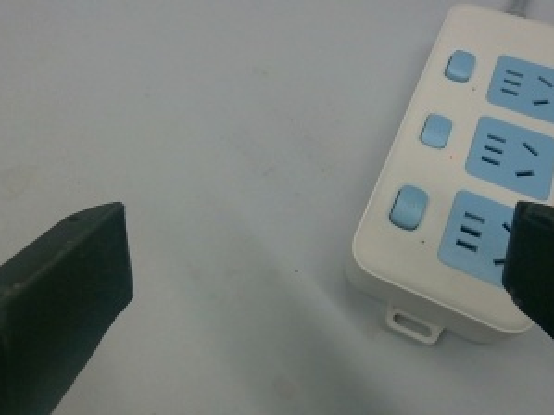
The little blue button located at 408,208 or the socket located at 512,158: which is wider in real life? -> the socket
With the little blue button located at 408,208 as the goal, is the required motion of the socket located at 512,158 to the left or to the right in the image? -> left
In which horizontal direction must the white power strip located at 478,150 be translated to be centred in the frame? -> left
